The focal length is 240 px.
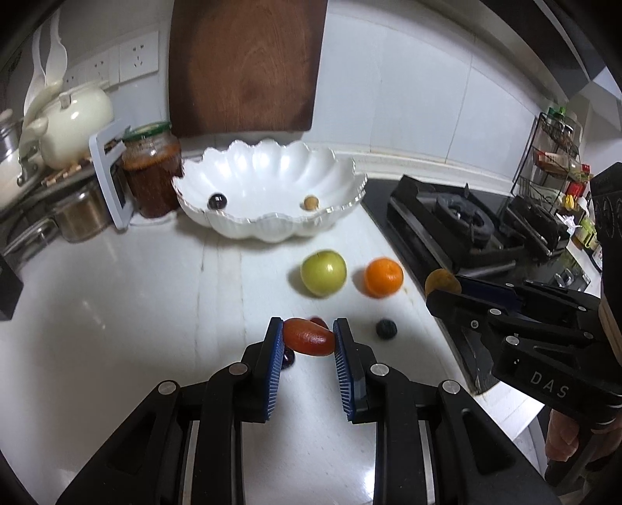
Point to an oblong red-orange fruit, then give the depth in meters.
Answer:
(308, 337), 0.111 meters

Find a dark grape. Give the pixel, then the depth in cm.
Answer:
(217, 202), 32.8 cm

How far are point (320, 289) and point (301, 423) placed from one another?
0.127 meters

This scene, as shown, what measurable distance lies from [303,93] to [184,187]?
0.866ft

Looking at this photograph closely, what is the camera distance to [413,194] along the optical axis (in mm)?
375

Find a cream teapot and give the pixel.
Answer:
(74, 115)

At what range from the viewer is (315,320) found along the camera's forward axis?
219mm

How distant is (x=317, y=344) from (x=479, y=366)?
21.0cm

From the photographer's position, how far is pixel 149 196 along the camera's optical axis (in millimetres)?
295

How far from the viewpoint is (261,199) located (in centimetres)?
37.2

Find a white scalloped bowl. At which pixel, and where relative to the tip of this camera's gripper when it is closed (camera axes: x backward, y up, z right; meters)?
(268, 171), offset (-0.298, 0.212, -0.076)

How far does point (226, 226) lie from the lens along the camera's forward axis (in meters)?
0.244

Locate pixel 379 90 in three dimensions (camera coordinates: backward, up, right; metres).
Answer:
(-0.390, 0.366, 0.150)

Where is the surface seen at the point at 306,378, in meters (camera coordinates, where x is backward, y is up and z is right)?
(-0.190, -0.099, -0.001)

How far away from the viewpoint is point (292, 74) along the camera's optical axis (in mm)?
319

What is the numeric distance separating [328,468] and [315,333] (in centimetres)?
12.7

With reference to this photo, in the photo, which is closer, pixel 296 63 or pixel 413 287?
pixel 413 287

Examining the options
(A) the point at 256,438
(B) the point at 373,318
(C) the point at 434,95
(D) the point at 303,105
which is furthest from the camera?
(C) the point at 434,95

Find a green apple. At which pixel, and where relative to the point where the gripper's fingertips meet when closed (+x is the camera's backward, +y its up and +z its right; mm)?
(323,273), offset (-98, 26, 15)

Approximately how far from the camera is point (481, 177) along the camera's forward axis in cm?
59.0

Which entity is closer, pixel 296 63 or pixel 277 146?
pixel 296 63

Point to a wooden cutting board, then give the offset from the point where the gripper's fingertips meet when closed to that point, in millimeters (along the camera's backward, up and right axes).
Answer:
(245, 62), offset (-156, 376, -106)

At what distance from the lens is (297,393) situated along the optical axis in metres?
0.180
